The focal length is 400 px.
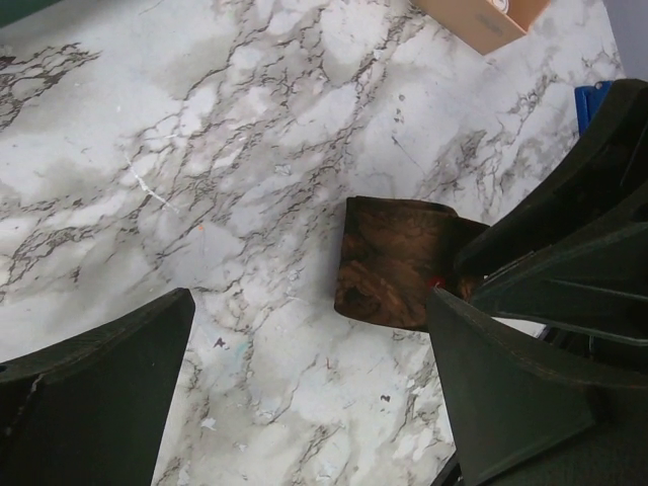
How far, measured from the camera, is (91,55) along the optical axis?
202 mm

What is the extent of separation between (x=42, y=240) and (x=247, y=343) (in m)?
0.12

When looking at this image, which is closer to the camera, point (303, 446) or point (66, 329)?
point (66, 329)

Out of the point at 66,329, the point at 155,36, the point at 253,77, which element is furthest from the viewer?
the point at 253,77

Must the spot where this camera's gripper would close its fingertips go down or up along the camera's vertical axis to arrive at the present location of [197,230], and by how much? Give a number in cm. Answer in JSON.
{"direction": "up", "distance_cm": 2.9}

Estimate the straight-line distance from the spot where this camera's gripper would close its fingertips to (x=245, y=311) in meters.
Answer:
0.11

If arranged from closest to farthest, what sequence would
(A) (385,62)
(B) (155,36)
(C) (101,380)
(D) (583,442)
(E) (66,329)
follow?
(D) (583,442) → (C) (101,380) → (E) (66,329) → (B) (155,36) → (A) (385,62)

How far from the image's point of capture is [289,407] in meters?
0.26

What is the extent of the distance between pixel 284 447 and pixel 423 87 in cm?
28.8

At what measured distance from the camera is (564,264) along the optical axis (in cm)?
17.3

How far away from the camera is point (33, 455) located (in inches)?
2.73

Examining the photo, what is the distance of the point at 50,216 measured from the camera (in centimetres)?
19.3

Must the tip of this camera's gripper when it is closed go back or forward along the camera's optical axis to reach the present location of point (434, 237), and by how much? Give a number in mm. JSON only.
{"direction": "forward", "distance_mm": 76}

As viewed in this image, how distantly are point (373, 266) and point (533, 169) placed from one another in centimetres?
26.2

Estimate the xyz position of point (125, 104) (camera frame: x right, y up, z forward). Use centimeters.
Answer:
(-10.8, 7.6, 21.0)

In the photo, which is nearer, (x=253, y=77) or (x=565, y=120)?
(x=253, y=77)

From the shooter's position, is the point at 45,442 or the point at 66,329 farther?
the point at 66,329

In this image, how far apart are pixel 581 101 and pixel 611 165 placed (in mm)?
313

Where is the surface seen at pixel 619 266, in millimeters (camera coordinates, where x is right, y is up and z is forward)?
(127, -8, 171)

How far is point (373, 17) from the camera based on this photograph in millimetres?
296

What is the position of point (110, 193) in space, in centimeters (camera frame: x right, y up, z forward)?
(-11.3, 2.8, 20.6)

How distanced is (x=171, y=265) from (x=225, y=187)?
55 millimetres

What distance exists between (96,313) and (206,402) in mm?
79

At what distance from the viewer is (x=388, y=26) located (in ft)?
1.00

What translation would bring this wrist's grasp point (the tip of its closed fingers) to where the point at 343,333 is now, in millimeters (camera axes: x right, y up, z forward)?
(18, -42, 131)

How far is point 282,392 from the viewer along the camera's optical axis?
0.839 ft

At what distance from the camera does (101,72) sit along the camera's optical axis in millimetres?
204
